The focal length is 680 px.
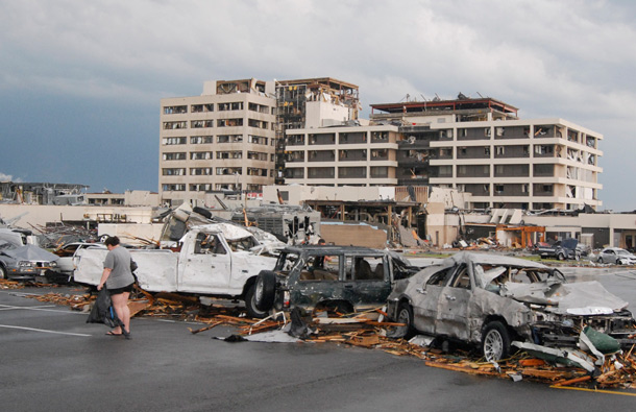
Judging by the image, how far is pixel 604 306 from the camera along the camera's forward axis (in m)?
10.2

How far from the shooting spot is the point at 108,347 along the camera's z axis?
11.4 metres

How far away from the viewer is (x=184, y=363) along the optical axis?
405 inches

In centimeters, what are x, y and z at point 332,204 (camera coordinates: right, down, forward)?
(151, -11, 7306)

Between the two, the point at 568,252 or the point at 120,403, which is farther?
the point at 568,252

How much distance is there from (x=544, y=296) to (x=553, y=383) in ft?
5.45

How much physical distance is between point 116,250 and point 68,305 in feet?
22.0

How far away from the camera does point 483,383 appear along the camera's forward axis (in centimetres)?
932

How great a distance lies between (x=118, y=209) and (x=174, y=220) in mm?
46698

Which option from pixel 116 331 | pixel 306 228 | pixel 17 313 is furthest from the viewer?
pixel 306 228

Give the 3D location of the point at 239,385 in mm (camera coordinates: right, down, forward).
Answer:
(-1032, 2350, 8898)

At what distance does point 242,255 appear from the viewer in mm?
16016

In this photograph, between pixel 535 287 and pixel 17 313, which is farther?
pixel 17 313

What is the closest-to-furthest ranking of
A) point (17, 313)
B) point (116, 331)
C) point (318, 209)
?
point (116, 331) → point (17, 313) → point (318, 209)

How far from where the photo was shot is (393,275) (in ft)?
48.4

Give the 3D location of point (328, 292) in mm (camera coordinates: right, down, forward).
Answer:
(223, 1764, 13836)

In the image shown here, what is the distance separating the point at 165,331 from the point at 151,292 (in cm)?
375

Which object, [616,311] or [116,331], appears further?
[116,331]

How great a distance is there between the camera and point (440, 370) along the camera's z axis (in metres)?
10.1

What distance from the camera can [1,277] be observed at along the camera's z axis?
79.2ft

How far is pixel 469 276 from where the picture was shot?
37.1 ft

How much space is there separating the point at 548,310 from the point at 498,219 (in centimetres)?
6725

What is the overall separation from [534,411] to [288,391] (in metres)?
2.98
